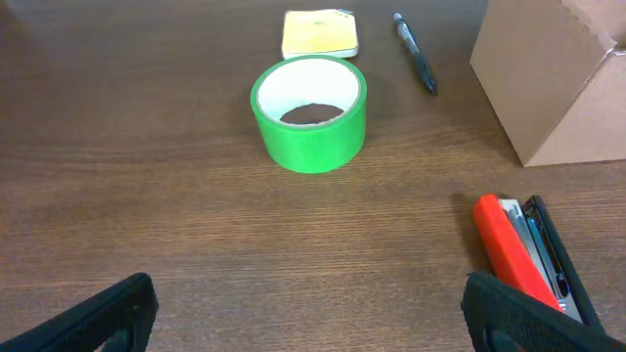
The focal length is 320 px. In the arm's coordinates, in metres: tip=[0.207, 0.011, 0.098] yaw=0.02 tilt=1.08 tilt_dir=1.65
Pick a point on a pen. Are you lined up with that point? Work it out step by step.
Pen: at (423, 67)
Where the gripper would land, going straight down: (332, 344)
Gap right in the image ~ 0.094 m
Gap up in the image ~ 0.238 m
Image right, in the arm's axes = (cos(yaw), sin(yaw)) = (cos(0.02), sin(0.02)) = (1.000, 0.020)
Image up, in the arm's axes = (-sin(yaw), cos(yaw)) = (-0.020, 1.000)
Move = gap right * image right + gap up * image up = 0.094 * (1.000, 0.020) + 0.238 * (-0.020, 1.000) = (0.089, 0.240) m
Target = tip + move = (0.207, 0.011) + (0.089, 0.240) = (0.296, 0.251) m
Distance to move = sqrt(0.089**2 + 0.240**2) = 0.256 m
Lined up (within 0.02 m)? 0.256 >= 0.02, so no
